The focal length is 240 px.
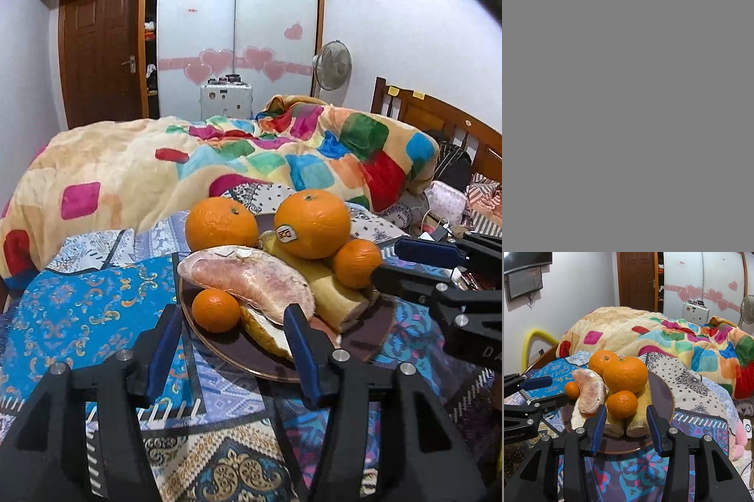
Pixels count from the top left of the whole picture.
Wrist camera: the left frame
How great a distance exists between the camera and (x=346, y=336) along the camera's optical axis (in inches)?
6.67

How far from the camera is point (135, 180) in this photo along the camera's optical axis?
41.1 cm

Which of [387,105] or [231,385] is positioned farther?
[387,105]

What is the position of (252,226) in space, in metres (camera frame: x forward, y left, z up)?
(0.207, -0.001, 0.021)

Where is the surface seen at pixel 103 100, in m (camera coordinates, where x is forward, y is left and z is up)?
(1.678, 1.445, 1.524)

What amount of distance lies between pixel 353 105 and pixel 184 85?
4.417 feet

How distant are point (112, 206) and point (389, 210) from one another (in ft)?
2.23

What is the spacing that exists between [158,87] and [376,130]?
168.7 cm

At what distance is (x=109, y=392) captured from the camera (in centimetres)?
5.2

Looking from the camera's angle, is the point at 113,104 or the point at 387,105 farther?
the point at 113,104

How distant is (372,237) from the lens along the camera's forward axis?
0.916 ft

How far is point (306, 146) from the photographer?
62.9 centimetres

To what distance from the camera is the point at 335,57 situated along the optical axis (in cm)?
119.9

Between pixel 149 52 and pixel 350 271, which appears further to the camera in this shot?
pixel 149 52

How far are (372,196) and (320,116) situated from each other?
361 millimetres

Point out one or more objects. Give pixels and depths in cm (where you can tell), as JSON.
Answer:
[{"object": "dark brown plate", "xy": [234, 360], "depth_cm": 14.3}, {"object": "wooden headboard", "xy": [446, 116]}, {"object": "patterned bedspread", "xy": [78, 309], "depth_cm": 17.8}, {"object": "peeled pomelo segment", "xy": [249, 277], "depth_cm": 17.0}, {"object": "bulky colourful quilt", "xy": [233, 166]}, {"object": "small mandarin", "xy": [216, 310], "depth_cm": 15.3}]

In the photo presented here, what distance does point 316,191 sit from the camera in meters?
0.18

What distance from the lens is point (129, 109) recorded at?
6.074ft
